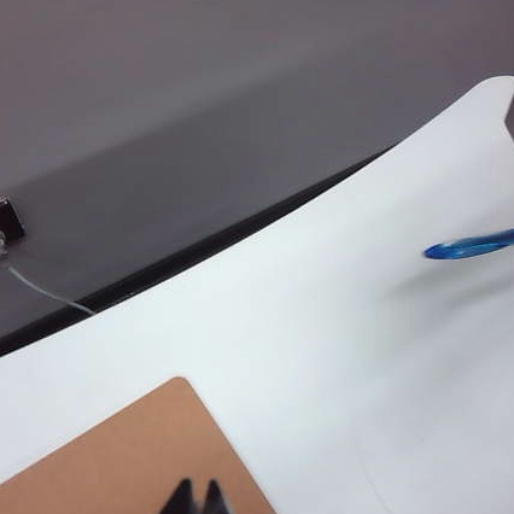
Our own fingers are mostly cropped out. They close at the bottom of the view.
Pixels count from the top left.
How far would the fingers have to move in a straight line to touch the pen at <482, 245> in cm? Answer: The straight-line distance between the gripper tips and the pen at <482, 245> is 28.5 centimetres.
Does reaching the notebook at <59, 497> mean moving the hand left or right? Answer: In the photo, the notebook at <59, 497> is found to the left of the gripper.
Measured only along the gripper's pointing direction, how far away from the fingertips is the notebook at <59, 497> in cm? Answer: The fingertips would draw even with the notebook at <59, 497> after a forward move of 15.8 centimetres.
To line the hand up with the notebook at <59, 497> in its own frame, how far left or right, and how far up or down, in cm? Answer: The alignment correction needed for the notebook at <59, 497> in gripper coordinates is 10.5 centimetres to the left and 19.0 centimetres down.
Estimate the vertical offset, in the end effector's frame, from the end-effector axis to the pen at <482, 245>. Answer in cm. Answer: In the tool frame, the vertical correction needed to align with the pen at <482, 245> is 6.1 centimetres down.
